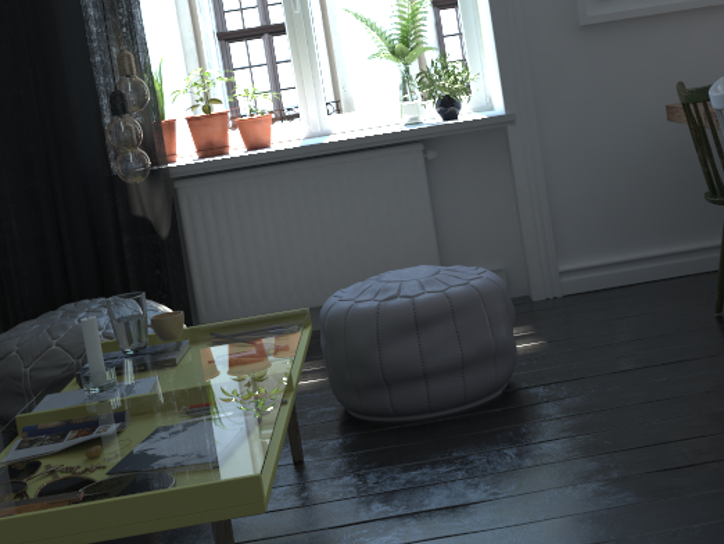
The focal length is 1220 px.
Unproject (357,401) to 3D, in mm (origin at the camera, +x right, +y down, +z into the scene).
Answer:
(-10, 380, 3692)

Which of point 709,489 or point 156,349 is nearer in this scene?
point 709,489

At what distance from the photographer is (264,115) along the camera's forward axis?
16.6 feet

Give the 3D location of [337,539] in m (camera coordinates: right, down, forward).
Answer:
(-0.05, 0.60, 2.84)

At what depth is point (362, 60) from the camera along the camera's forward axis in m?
5.31

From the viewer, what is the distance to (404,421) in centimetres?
364

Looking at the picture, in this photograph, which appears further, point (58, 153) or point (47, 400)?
point (47, 400)

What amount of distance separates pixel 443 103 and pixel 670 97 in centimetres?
93

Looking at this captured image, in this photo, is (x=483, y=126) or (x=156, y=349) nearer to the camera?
(x=483, y=126)

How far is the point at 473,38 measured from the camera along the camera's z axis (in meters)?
5.27

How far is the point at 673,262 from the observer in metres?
4.92

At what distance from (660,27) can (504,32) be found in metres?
0.64

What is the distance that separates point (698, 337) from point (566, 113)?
126cm

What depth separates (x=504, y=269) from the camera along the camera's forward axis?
505 centimetres

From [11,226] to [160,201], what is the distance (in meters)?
0.56

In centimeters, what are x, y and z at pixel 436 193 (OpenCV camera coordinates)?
(31, -32, 502)

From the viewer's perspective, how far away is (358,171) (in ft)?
16.1

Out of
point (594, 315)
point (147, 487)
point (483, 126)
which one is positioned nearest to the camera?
point (594, 315)

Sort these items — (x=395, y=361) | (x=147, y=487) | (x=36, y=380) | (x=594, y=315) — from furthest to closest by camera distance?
(x=147, y=487)
(x=594, y=315)
(x=36, y=380)
(x=395, y=361)

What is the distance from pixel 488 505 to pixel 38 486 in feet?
24.0

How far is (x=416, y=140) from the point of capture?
16.4 ft

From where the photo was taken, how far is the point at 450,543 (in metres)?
2.69

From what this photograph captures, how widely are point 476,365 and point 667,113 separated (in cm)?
158
